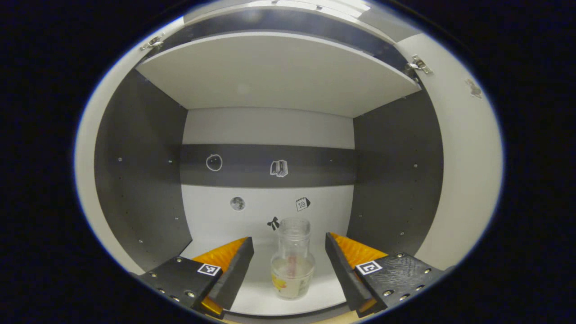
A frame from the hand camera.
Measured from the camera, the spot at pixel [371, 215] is 316 millimeters away.
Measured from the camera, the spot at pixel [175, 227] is 243 millimeters away.
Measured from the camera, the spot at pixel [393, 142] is 257 millimeters away.
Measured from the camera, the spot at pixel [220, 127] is 331 millimeters away.
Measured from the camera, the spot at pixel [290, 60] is 163 millimeters away.
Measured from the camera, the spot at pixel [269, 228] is 362 millimeters away.
